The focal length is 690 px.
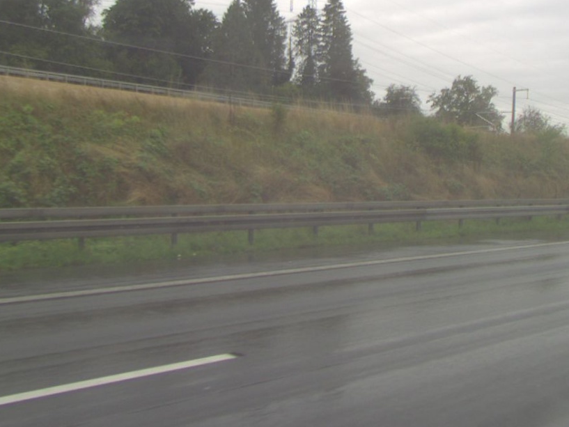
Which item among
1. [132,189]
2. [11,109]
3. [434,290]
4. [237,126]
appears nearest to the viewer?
[434,290]

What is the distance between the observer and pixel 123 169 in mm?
17374

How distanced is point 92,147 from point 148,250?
17.4 feet

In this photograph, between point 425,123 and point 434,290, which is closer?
point 434,290

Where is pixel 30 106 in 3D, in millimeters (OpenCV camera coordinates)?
(-6871, -2768, 18489)

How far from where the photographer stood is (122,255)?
12.7 metres

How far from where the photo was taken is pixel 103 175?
55.7 ft

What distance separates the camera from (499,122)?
120ft

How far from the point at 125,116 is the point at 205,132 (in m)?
2.72

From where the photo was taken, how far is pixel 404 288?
9017mm

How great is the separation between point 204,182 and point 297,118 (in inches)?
357

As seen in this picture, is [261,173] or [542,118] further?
[542,118]

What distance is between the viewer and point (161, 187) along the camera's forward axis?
694 inches

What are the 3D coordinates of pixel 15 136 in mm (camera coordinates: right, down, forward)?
(-6766, -1877, 17216)

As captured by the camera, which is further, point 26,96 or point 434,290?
point 26,96

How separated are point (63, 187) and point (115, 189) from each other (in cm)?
173

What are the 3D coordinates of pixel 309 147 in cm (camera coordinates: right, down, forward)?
(88, -220, 2376)

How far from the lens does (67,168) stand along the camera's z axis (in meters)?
16.7

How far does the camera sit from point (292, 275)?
1058 cm

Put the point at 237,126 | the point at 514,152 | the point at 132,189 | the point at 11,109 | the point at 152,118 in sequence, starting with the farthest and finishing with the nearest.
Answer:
the point at 514,152, the point at 237,126, the point at 152,118, the point at 11,109, the point at 132,189

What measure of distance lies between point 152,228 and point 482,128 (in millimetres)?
25882

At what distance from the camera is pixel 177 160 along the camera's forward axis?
19.4m

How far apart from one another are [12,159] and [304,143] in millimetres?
11459
